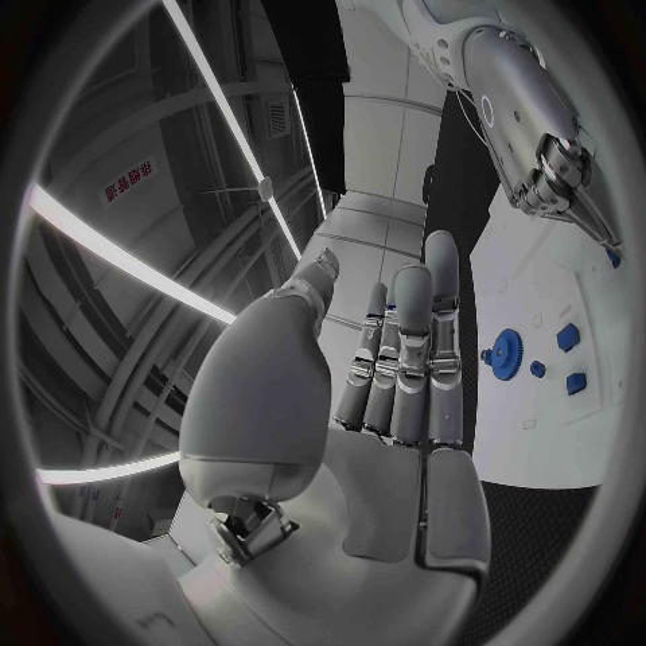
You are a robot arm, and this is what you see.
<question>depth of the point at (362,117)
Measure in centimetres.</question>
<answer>134.5cm</answer>
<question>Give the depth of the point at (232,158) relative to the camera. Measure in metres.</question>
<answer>2.017m</answer>
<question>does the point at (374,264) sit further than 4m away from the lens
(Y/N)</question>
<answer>N</answer>
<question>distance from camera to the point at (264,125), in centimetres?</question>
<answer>257.1cm</answer>
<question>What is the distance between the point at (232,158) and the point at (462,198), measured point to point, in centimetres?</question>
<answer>286.1cm</answer>
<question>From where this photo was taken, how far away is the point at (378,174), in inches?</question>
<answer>70.2in</answer>
